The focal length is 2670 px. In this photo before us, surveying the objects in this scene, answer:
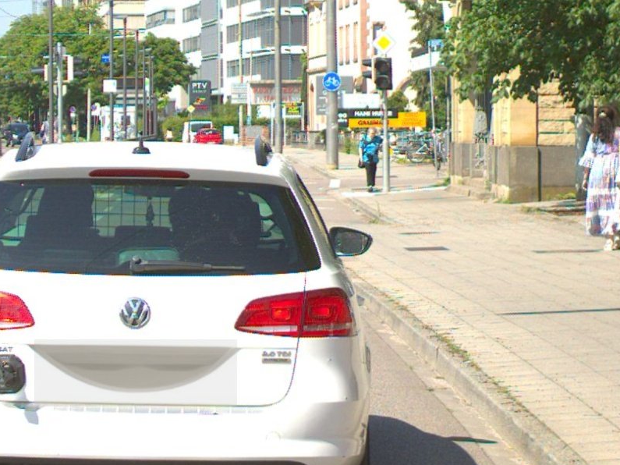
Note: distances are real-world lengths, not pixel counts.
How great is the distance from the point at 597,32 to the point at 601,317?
24112mm

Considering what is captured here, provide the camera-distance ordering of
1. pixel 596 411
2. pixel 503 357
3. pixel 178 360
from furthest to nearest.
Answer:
1. pixel 503 357
2. pixel 596 411
3. pixel 178 360

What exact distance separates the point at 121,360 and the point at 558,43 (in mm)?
34845

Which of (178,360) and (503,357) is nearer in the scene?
(178,360)

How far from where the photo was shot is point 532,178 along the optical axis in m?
49.5

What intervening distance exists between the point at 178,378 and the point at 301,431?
0.45 m

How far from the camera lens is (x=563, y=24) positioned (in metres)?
44.9

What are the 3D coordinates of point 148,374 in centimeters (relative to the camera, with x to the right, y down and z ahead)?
(-55, 48, 907)

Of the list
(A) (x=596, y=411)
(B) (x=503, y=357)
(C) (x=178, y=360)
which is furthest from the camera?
(B) (x=503, y=357)

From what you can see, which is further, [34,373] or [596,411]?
[596,411]

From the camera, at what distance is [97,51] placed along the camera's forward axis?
61.1m

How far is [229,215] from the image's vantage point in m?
9.18

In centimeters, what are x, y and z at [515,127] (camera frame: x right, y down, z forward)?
(402, -204, 5258)

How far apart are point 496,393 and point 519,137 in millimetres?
37624

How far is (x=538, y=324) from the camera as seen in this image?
1856 centimetres

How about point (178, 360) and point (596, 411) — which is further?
point (596, 411)

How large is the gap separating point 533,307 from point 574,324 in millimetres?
1901

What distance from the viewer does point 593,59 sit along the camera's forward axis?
142ft

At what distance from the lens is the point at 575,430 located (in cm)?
1244

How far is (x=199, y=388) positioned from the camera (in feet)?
29.6

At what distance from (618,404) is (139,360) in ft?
15.9

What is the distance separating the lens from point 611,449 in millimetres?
11685

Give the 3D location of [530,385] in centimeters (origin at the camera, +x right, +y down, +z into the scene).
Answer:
(120, 82, 1464)
